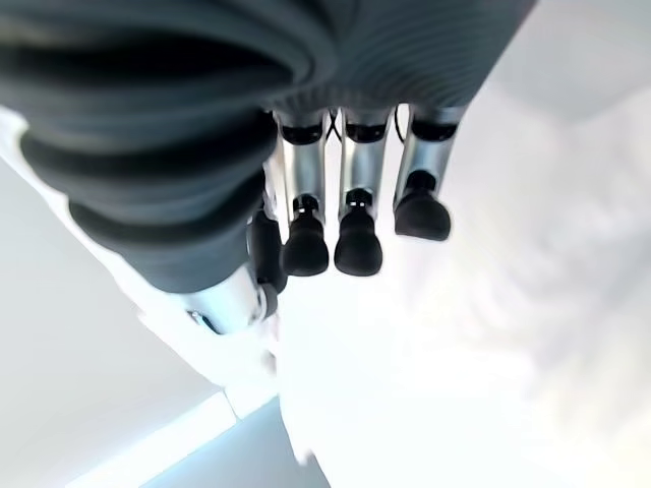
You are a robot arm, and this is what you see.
Question: Tell me which of pixel 125,110 and pixel 635,407 sits nearer to the lens.
Answer: pixel 125,110

Question: Work out how much farther pixel 222,282 lies from the camera than pixel 485,66 does. Report lengths in mm. A rough figure will do. Don't use digits.
Answer: thirty-eight millimetres

Question: Farther one, pixel 310,210 or pixel 400,69?
Answer: pixel 310,210

Question: Let me know the depth of pixel 633,157. Report lengths in mm. A rough figure will do. Don't use digits.
Answer: one hundred seventy-five millimetres

